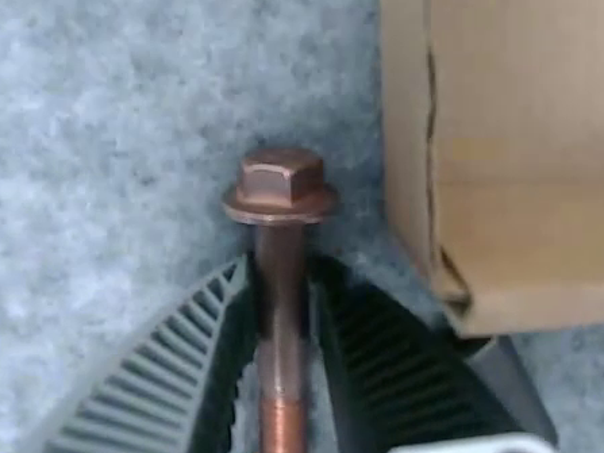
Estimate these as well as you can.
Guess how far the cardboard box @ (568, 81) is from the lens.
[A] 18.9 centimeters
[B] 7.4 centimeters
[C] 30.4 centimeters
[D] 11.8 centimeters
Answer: D
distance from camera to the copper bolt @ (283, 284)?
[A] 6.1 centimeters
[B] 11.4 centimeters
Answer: B
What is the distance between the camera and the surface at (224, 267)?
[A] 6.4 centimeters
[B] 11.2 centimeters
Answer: B
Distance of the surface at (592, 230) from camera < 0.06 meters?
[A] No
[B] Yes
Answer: A
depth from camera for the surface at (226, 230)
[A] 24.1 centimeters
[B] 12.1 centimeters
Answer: B
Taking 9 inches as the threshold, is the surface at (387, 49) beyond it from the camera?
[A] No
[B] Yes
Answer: A
